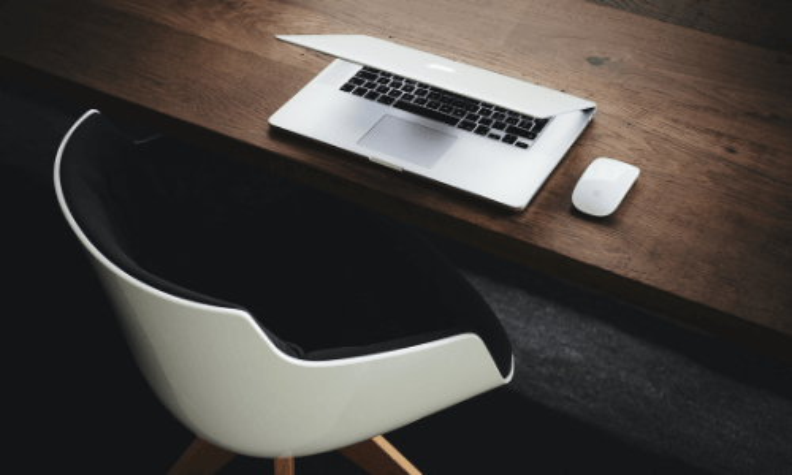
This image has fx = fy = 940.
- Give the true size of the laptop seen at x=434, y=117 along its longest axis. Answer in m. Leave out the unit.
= 0.35
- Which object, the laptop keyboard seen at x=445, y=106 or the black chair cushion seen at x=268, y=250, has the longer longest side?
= black chair cushion
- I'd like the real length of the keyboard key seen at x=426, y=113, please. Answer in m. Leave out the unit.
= 0.09
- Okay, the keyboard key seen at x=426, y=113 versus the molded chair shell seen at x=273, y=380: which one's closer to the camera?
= molded chair shell
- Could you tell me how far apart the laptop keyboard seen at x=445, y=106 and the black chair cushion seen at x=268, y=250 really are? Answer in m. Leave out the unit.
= 0.33
